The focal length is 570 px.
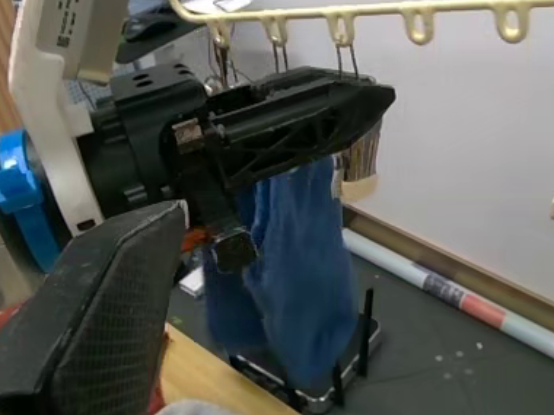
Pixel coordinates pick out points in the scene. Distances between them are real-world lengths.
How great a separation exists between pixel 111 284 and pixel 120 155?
0.112 metres

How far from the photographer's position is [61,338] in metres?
0.066

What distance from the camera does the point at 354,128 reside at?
0.206m

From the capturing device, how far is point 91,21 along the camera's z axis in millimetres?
160

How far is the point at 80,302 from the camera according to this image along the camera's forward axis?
0.071 m

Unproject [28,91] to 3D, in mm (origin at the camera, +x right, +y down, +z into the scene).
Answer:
(-69, -33, 163)

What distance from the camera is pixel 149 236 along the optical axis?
90mm

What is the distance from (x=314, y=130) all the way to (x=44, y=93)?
0.085m

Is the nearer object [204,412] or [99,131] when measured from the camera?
[99,131]

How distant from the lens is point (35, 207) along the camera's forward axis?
0.592 feet

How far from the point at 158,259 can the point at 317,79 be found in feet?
0.420

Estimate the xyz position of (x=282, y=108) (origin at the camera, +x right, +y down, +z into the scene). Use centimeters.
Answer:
(0.2, -3.4, 19.4)

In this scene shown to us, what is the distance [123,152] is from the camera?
0.182m

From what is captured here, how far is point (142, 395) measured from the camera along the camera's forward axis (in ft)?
0.284

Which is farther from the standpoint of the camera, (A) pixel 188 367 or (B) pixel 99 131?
(A) pixel 188 367

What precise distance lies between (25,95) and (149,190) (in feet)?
0.146

